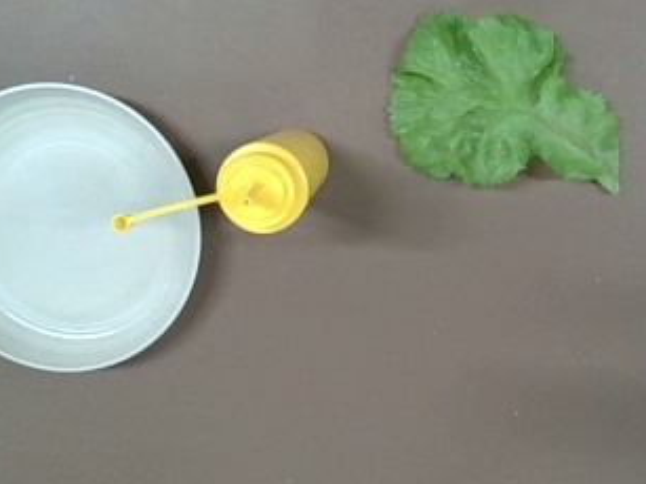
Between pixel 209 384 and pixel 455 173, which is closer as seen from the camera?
pixel 455 173

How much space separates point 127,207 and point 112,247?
0.031 meters

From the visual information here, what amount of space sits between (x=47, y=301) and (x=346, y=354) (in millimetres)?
215

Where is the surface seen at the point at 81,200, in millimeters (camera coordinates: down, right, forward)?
(-29, -167, 578)

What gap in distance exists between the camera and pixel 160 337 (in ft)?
1.958

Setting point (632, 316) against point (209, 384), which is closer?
point (632, 316)

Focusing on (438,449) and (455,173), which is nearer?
(455,173)

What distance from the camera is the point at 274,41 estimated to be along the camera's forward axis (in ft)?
1.799

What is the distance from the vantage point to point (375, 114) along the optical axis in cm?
55.0

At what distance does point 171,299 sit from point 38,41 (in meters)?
0.198

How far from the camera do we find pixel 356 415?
591 mm

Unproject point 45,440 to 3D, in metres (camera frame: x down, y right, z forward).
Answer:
(0.147, -0.204, 0.623)

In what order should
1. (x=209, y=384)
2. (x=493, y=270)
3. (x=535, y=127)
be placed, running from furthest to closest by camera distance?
(x=209, y=384) > (x=493, y=270) > (x=535, y=127)

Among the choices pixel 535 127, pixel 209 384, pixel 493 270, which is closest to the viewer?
pixel 535 127

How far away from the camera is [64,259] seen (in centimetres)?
58.7

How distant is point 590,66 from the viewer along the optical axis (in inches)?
20.75

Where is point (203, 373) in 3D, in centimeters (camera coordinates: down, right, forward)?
(9.4, -8.5, 59.8)

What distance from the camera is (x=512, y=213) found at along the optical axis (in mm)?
551

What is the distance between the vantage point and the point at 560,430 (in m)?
0.575

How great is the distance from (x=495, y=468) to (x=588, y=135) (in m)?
0.247

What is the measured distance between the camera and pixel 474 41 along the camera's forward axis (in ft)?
1.691

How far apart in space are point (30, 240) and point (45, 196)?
0.034 meters

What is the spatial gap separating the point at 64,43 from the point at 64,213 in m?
0.117
